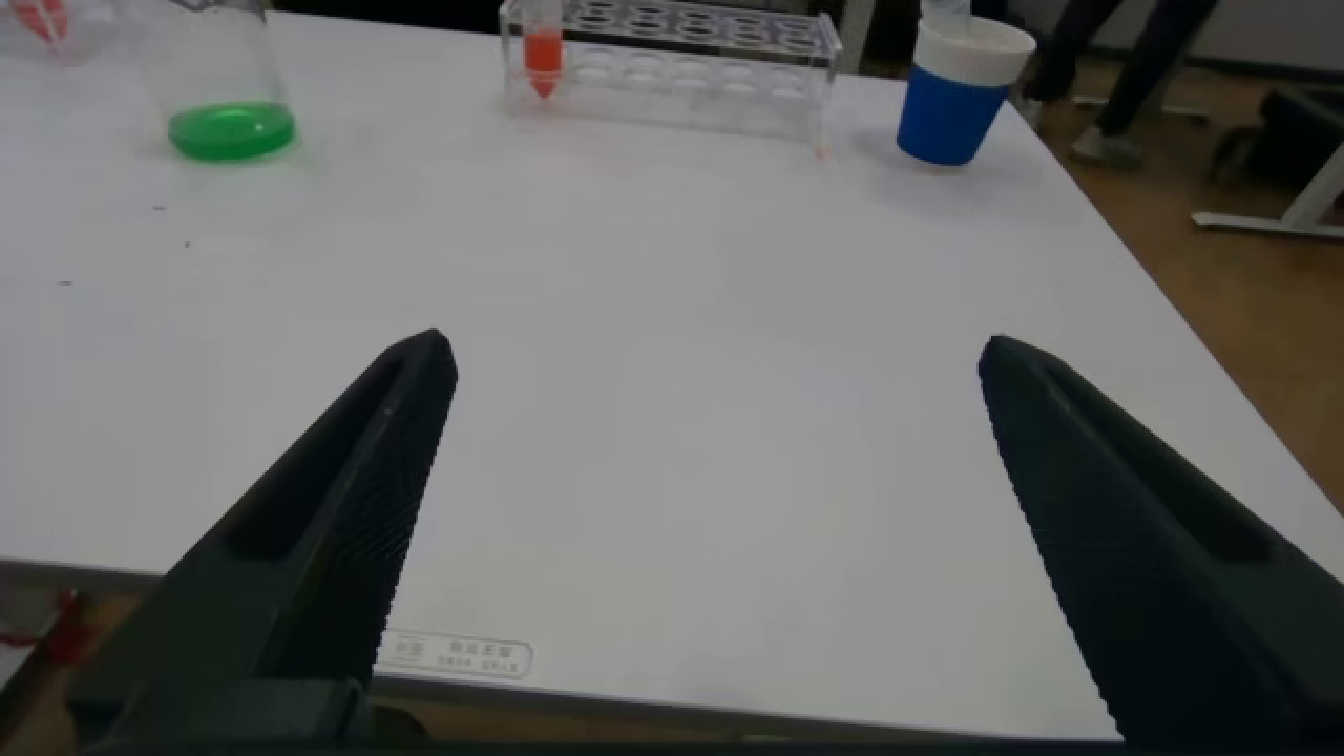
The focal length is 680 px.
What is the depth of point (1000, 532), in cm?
27.1
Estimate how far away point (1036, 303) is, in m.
0.391
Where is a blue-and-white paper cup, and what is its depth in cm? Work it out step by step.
Position in the image: (969, 64)
Endpoints: (910, 81), (1003, 100)
Size in pixels = √((1003 − 910)² + (100 − 81)²) = 95 px
Actual size ≈ 6.3 cm
Depth = focal length × actual size / size in pixels = 680 × 6.3 / 95 = 45.1 cm
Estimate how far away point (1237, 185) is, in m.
2.252
